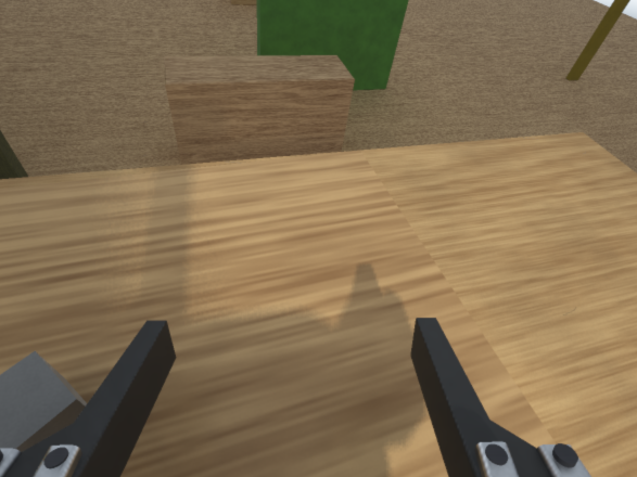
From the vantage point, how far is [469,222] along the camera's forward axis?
22.4 cm

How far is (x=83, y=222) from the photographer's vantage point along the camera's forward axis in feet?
0.618

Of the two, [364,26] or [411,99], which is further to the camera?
[411,99]

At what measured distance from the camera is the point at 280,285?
0.578ft

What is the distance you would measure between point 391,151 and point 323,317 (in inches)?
5.90

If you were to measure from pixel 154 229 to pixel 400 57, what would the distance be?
2.532 meters

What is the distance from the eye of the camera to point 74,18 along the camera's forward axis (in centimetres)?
219.6

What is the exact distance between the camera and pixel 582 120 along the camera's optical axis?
2.040 meters

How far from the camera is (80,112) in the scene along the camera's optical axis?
156.0 cm

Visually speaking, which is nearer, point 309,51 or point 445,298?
point 445,298

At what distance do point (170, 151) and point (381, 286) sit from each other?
146.1 centimetres

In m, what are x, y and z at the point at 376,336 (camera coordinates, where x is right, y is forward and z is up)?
(0.026, 0.164, -0.044)

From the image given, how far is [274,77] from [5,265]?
46.98 inches

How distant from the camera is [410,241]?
0.206 metres

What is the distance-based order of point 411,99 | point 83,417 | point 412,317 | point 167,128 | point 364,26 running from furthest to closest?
point 411,99
point 364,26
point 167,128
point 412,317
point 83,417

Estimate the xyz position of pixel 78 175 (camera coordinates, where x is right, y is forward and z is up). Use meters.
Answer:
(-0.141, 0.213, 0.037)

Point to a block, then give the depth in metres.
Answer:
(22, 407), 0.108 metres

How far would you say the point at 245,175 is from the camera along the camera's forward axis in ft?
0.750
